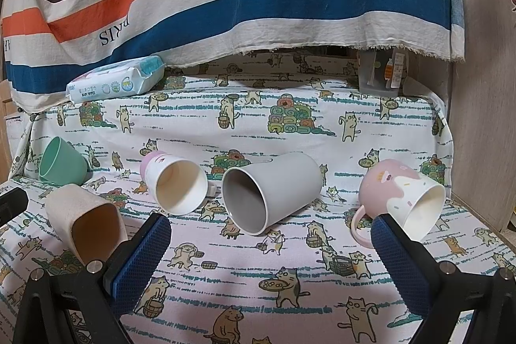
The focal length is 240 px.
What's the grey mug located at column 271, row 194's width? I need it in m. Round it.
0.07 m
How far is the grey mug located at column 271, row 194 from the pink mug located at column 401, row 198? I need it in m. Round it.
0.14 m
